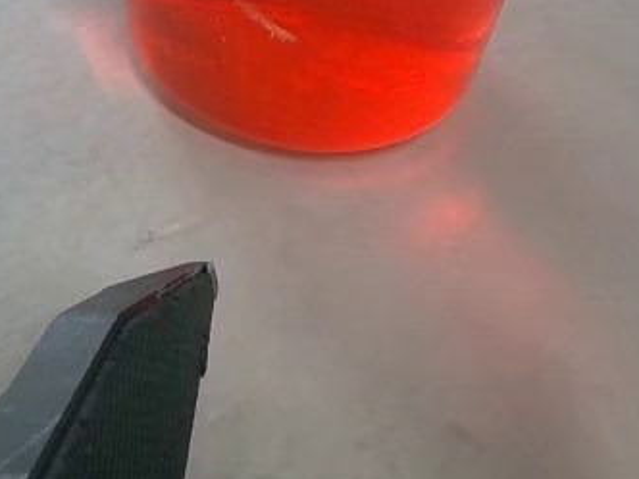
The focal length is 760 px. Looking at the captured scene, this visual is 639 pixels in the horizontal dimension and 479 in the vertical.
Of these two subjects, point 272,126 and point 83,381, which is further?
point 272,126

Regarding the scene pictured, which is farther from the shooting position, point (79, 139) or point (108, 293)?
point (79, 139)

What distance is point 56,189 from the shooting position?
0.484 feet

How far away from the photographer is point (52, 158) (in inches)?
5.99

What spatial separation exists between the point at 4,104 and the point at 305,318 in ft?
0.250

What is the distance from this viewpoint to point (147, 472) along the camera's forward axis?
0.077 metres

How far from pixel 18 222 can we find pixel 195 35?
46mm

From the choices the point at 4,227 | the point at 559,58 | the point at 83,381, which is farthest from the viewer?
the point at 559,58

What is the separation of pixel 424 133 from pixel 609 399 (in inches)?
2.84

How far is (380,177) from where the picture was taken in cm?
16.1

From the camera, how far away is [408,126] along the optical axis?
158 mm

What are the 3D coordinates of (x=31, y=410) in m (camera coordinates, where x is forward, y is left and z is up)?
(0.066, 0.024, -0.014)

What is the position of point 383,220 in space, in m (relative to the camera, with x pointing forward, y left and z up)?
(0.154, -0.013, 0.004)

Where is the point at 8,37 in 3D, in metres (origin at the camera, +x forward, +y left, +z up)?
(0.171, 0.066, 0.044)

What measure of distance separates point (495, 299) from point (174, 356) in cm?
7.6

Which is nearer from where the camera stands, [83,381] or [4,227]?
[83,381]

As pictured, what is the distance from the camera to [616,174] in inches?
6.72

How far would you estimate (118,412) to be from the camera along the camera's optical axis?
0.234ft

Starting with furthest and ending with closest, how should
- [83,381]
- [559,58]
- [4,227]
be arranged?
[559,58] → [4,227] → [83,381]

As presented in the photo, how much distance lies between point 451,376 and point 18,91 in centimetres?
10.5

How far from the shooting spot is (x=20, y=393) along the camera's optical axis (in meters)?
0.068

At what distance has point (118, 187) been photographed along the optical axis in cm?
15.0
